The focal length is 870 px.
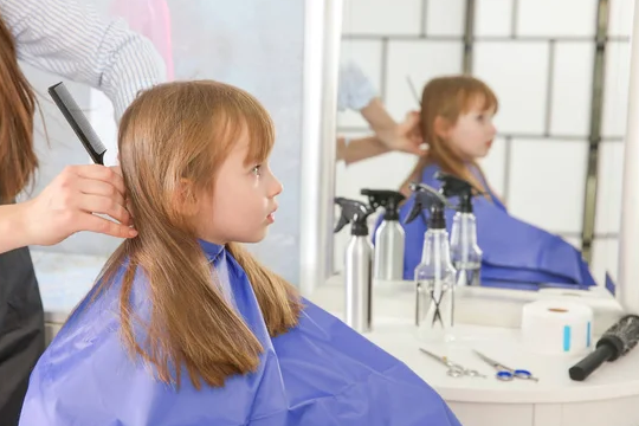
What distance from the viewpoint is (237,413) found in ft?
3.63

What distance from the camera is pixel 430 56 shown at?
1817 millimetres

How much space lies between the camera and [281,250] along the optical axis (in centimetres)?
203

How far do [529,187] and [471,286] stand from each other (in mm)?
247

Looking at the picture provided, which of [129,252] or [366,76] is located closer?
[129,252]

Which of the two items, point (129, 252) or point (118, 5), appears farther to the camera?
point (118, 5)

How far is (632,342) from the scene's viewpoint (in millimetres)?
1641

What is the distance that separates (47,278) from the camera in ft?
6.96

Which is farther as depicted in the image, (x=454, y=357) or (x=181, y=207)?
(x=454, y=357)

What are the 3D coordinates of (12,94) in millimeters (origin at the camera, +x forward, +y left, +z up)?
(1573, 555, 215)

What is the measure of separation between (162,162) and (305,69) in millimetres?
795

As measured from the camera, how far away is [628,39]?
66.7 inches

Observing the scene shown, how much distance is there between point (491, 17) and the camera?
1764mm

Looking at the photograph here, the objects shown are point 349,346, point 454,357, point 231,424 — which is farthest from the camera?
point 454,357

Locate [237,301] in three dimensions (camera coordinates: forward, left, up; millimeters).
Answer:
(1295, 122, -131)

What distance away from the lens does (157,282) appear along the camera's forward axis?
3.86 ft

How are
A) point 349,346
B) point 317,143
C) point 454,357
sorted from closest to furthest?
point 349,346 → point 454,357 → point 317,143

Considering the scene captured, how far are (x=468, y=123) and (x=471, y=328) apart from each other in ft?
1.40

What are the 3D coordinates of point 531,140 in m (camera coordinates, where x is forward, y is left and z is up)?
(1.76, -0.43, 0.15)

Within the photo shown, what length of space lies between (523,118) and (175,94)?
2.71 ft

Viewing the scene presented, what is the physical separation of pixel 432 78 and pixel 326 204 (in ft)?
1.19

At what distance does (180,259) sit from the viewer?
1.19m

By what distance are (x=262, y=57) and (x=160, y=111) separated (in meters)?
0.81
